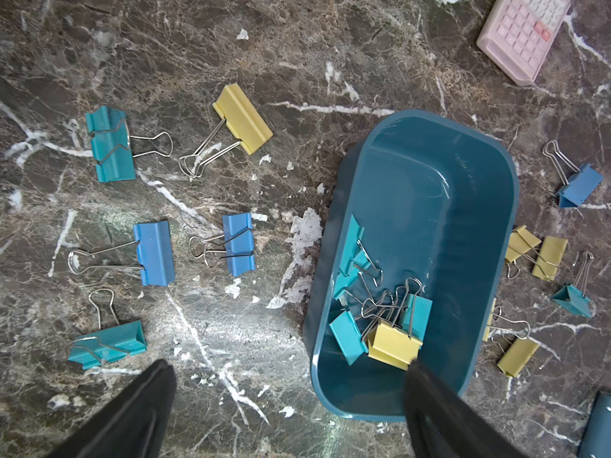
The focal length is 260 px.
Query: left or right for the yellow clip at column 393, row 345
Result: right
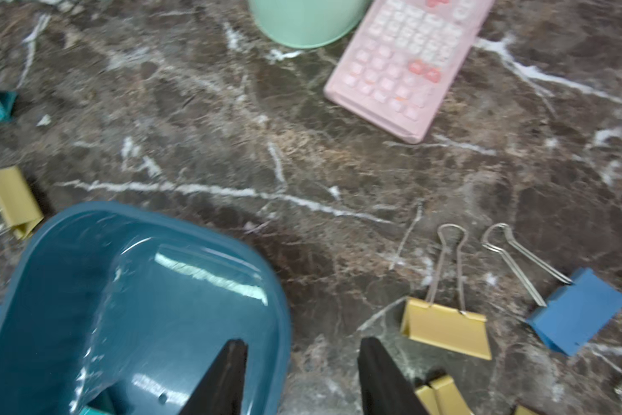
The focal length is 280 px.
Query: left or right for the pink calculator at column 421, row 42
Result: right
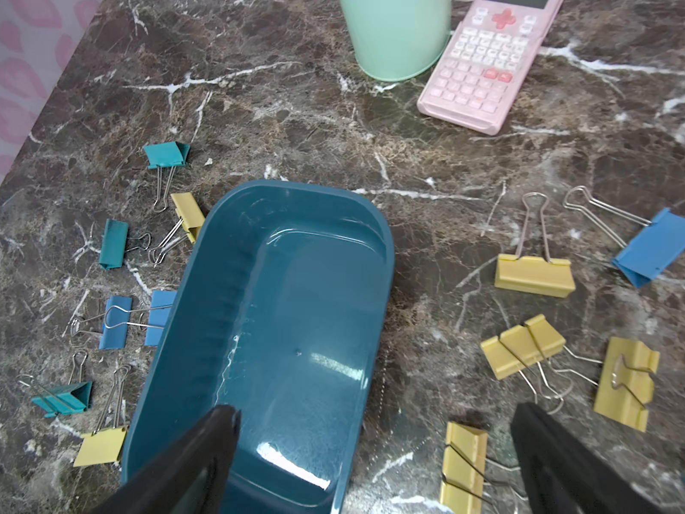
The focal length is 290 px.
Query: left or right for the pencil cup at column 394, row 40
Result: right
